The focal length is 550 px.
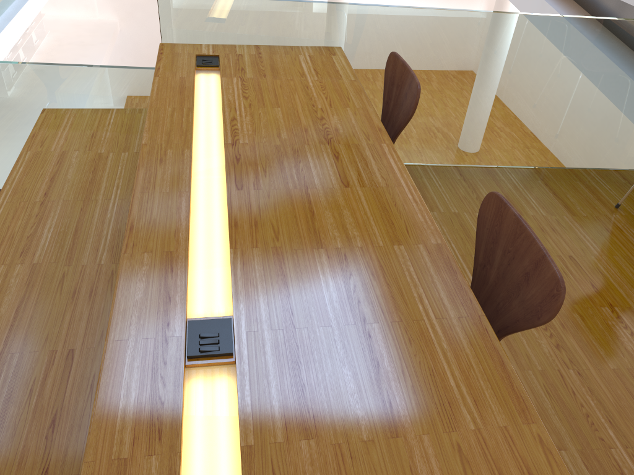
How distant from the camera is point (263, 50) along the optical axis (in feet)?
7.43

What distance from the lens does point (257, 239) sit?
1290mm

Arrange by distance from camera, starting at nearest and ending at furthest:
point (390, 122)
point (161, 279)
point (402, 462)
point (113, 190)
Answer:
1. point (402, 462)
2. point (161, 279)
3. point (113, 190)
4. point (390, 122)

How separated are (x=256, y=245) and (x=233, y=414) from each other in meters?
0.44

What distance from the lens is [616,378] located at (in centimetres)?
182

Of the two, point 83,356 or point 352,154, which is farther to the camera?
point 352,154

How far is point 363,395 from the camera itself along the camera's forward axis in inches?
38.2

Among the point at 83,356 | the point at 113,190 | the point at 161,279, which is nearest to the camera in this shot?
the point at 161,279

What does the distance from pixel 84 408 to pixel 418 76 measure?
6.46 feet

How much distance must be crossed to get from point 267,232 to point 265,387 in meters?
0.44

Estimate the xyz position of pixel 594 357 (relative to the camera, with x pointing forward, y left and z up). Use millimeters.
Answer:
(1884, -951, -411)

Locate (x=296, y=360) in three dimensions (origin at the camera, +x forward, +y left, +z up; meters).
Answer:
(1.02, 0.04, -0.23)

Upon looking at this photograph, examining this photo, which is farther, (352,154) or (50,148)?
(50,148)

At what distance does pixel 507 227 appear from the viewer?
132 cm

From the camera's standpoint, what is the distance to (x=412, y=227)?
1.37m

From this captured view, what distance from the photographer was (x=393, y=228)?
136cm

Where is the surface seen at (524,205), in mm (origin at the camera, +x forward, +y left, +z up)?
(2600, -981, 151)

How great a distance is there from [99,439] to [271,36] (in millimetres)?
1906

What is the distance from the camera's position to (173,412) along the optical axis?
91cm

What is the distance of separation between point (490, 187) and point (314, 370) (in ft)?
6.47

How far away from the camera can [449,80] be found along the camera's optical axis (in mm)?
2542

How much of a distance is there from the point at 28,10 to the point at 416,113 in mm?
5617

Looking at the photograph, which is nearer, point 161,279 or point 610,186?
point 161,279
